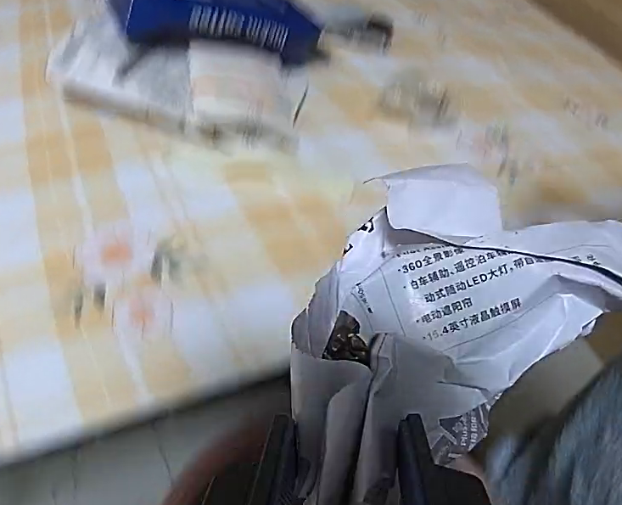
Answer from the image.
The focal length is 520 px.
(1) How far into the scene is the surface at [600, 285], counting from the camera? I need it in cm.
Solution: 13.2
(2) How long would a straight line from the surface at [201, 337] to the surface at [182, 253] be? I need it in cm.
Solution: 4.8
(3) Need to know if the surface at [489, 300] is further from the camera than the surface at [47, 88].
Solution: No.
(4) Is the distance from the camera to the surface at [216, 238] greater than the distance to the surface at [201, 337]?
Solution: Yes.
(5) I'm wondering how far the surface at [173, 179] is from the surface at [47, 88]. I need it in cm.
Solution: 14.2
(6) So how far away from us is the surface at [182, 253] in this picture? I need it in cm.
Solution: 24.4
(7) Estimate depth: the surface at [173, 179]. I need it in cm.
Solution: 27.9
